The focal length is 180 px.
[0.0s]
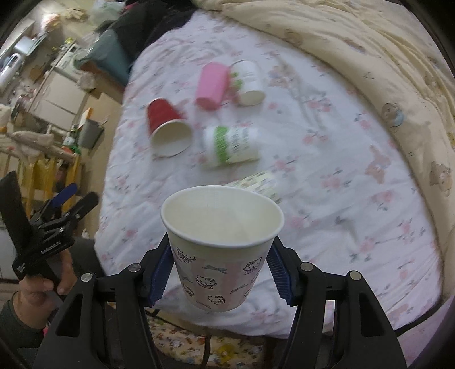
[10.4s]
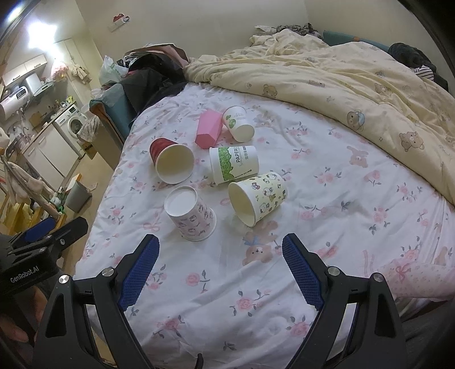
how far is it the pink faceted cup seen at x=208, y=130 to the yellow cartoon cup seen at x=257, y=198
Looks like 24.3 cm.

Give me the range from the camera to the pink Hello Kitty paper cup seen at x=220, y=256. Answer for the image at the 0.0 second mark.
Depth: 7.2 cm.

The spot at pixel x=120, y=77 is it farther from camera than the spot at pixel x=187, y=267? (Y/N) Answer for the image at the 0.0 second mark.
Y

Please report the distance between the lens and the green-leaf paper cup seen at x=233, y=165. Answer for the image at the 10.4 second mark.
Roughly 29.9 cm.

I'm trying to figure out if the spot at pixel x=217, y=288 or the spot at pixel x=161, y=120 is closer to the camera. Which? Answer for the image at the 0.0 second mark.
The spot at pixel x=217, y=288, I think.

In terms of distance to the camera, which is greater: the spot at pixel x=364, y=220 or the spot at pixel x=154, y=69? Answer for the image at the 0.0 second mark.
The spot at pixel x=154, y=69.

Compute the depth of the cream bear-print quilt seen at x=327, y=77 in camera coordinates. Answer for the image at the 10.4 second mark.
41.0 cm.

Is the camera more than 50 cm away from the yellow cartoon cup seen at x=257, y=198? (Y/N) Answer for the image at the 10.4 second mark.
N

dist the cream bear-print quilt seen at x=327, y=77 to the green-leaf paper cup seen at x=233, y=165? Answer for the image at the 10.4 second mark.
Close to 48.1 cm.

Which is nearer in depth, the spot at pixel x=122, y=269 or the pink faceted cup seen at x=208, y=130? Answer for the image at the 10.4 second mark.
the spot at pixel x=122, y=269

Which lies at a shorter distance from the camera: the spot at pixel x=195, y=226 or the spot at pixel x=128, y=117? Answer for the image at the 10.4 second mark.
The spot at pixel x=195, y=226, it seems.

